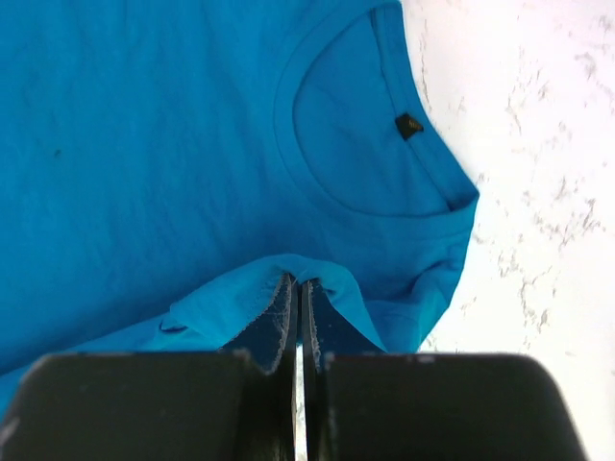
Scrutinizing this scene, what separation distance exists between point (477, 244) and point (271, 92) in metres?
0.19

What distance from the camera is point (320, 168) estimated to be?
27.1cm

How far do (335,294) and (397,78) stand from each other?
0.18 meters

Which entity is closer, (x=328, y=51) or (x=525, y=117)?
(x=328, y=51)

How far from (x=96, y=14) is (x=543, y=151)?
0.34m

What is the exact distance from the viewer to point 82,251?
0.27 m

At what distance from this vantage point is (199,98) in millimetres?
260

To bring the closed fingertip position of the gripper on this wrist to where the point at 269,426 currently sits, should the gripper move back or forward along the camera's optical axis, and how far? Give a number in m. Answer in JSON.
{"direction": "back", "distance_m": 0.094}

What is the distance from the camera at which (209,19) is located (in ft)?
0.83

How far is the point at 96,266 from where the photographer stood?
26.7 cm

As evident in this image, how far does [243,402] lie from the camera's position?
0.04m

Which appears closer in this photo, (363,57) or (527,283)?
(363,57)

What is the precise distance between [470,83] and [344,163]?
0.11m

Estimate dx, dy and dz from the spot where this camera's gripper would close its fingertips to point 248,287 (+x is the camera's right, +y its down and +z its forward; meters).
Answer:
(-0.023, 0.004, 0.013)

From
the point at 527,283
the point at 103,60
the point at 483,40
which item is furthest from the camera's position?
the point at 527,283

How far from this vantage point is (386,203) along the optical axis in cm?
27.6

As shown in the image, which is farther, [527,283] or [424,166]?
[527,283]

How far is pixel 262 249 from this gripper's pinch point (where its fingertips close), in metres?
0.13

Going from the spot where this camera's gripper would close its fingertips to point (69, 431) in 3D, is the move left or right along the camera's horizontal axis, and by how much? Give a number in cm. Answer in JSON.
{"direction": "left", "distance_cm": 1.7}

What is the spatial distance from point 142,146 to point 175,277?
0.10 meters

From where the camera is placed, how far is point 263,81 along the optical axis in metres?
0.26

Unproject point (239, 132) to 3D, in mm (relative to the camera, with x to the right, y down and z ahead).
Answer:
(-46, -70, 264)

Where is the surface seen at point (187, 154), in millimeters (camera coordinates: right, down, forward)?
(-83, -54, 263)

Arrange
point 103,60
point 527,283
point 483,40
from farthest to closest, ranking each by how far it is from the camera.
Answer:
point 527,283
point 483,40
point 103,60

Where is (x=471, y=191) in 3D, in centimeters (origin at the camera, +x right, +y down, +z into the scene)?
(12.5, -3.0, 28.3)

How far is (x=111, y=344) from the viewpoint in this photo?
25.9 centimetres

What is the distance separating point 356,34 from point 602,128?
0.674 ft
